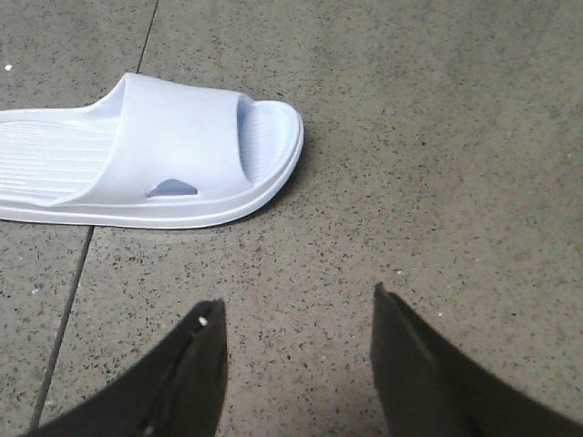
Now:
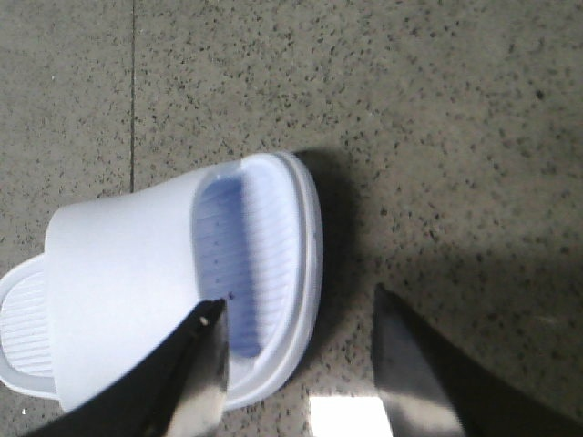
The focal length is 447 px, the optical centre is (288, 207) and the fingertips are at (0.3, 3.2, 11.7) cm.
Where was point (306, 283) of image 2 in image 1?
[285, 171]
